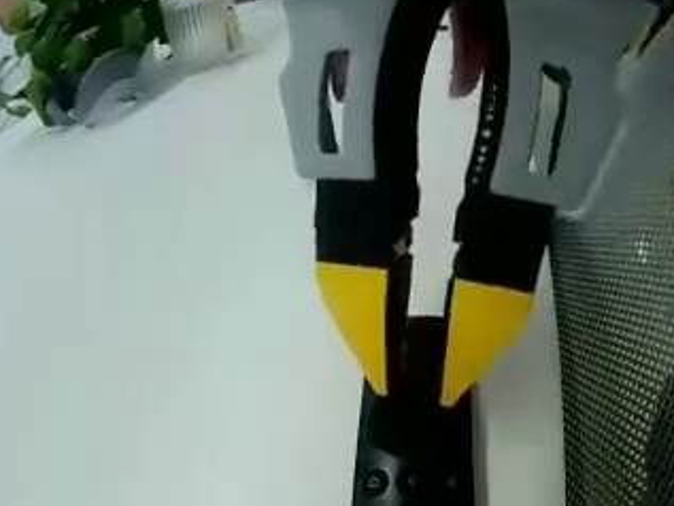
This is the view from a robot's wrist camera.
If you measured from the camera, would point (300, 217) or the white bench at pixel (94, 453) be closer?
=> white bench at pixel (94, 453)
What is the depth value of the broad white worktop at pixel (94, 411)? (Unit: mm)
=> 173
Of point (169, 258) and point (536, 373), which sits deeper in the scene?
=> point (169, 258)
